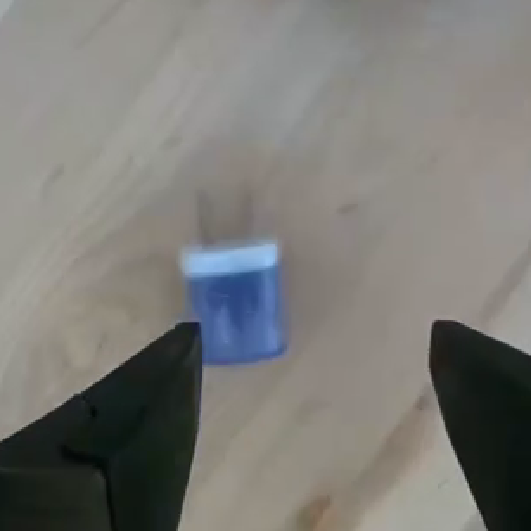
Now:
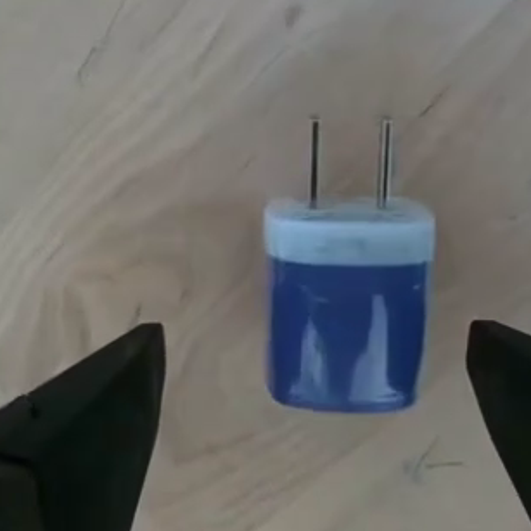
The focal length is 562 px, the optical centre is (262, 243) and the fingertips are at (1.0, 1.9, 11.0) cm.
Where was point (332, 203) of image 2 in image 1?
[217, 241]
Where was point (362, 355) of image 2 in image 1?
[252, 324]
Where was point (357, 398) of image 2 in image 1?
[254, 351]
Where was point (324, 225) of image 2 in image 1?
[215, 253]
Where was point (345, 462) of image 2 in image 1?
[262, 412]
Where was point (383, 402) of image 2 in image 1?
[269, 351]
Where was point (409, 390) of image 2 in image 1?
[282, 342]
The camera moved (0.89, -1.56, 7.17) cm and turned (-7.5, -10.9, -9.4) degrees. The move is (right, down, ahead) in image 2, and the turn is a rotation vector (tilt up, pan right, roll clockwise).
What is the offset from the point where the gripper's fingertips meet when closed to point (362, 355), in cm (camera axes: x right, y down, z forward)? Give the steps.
Match in image 1: (252, 324)
Lens distortion: small
Without the rotation = (252, 324) rotated by (7.5, 10.9, 9.4) degrees = (352, 257)
Disparity in y = 257 − 355 = -98 px
Pixels from centre = 257 − 243 = 14 px
Depth = (focal length × move down − pixels from centre × move ahead) / disparity = (562 × (-1.56) − 14 × 7.17) / (-98) = (-876.72 − 100.38) / (-98) = -977.1 / (-98) = 10.0 cm
Right of the camera = (x − centre x) × depth / focal length = (362 − 262) × 10.0 / 562 = 1.8 cm
Down from the camera = (y − centre y) × depth / focal length = (355 − 243) × 10.0 / 562 = 2.0 cm
Offset = (right, down, depth) − fingertips = (1.8, 2.0, 10.0) − (1.0, 1.9, 11.0) = (0.8, 0.1, -1.0) cm
Is that point where the fingertips would close? yes
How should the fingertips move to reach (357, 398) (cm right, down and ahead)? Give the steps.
Match in image 1: (254, 351)
Lens distortion: small
Without the rotation = (254, 351) rotated by (7.5, 10.9, 9.4) degrees = (349, 283)
Disparity in y = 283 − 398 = -115 px
Pixels from centre = 283 − 243 = 40 px
Depth = (focal length × move down − pixels from centre × move ahead) / disparity = (562 × (-1.56) − 40 × 7.17) / (-115) = (-876.72 − 286.8) / (-115) = -1163.52 / (-115) = 10.1 cm
Right of the camera = (x − centre x) × depth / focal length = (357 − 262) × 10.1 / 562 = 1.7 cm
Down from the camera = (y − centre y) × depth / focal length = (398 − 243) × 10.1 / 562 = 2.8 cm
Offset = (right, down, depth) − fingertips = (1.7, 2.8, 10.1) − (1.0, 1.9, 11.0) = (0.7, 0.9, -0.9) cm
Is that point where the fingertips would close? yes
